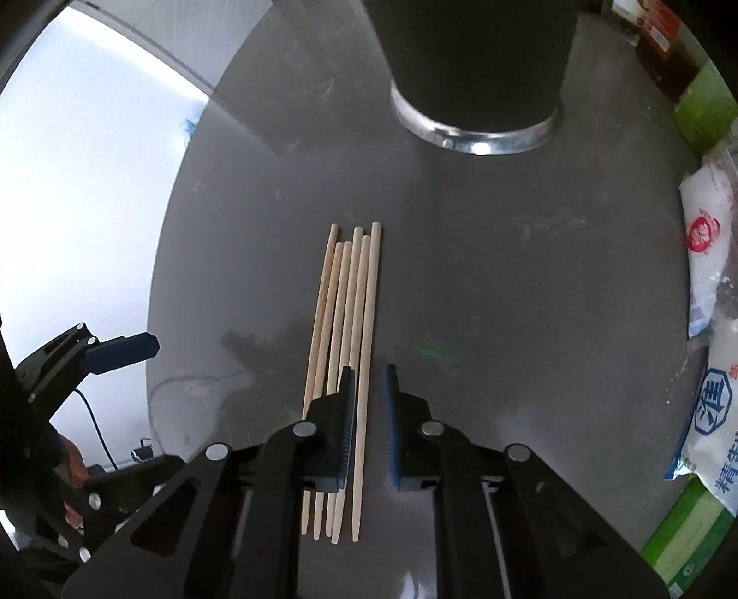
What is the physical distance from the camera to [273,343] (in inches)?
6.44

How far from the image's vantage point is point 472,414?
0.125 metres

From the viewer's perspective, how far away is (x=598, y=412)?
10.2 centimetres

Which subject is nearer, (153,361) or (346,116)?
(346,116)

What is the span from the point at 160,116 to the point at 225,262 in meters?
1.466

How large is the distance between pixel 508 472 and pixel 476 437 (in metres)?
0.067

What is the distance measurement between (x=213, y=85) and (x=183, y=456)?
1.664m

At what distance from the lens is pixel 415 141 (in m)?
0.146

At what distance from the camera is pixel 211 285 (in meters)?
0.186

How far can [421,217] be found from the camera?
0.142m

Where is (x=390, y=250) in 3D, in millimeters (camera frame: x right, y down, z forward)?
(13, -29, 145)

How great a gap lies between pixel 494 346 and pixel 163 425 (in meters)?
0.278

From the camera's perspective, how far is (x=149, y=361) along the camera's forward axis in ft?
0.688

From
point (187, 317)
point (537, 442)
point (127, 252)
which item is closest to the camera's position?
point (537, 442)

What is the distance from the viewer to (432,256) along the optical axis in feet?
0.453

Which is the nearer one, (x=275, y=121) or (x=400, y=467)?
(x=400, y=467)

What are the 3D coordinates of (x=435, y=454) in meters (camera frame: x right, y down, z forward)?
(0.020, 0.043, 0.072)

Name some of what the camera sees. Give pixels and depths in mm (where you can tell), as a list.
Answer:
- dark cup [475, 60]
- grey tabletop [508, 300]: 125 mm
- wooden chopsticks [344, 332]: 147 mm
- desk [508, 277]: 126 mm
- salt bags [711, 258]
